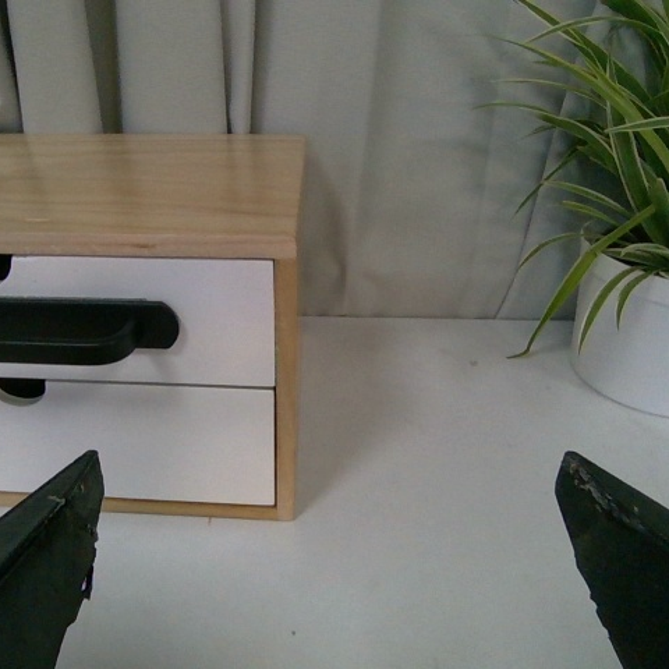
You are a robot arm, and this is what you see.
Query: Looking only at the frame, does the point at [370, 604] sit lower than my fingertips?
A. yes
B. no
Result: A
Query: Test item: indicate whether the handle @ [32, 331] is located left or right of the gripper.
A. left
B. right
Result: A
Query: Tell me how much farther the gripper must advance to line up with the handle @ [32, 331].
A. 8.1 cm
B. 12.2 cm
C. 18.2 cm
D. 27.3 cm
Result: C
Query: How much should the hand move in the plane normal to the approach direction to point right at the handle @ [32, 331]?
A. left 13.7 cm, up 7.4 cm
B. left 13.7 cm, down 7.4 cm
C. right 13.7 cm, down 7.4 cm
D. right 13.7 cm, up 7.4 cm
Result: B
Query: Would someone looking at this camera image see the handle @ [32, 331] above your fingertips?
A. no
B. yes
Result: B
